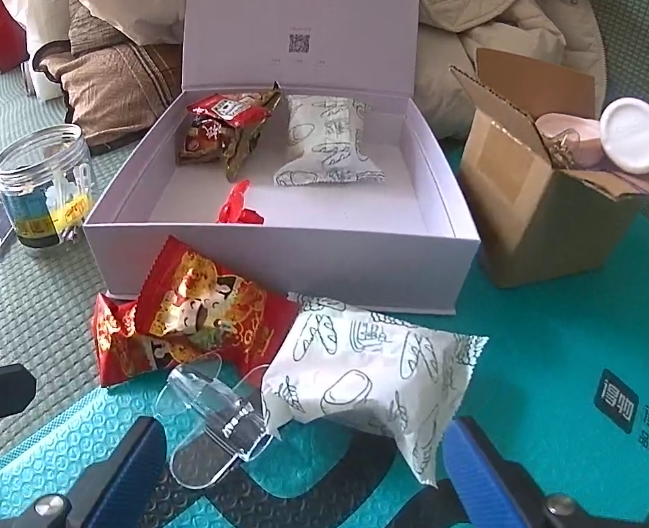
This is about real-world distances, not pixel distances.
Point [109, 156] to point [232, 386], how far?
0.304 m
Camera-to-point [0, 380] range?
0.095 m
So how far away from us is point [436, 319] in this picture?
0.246 m
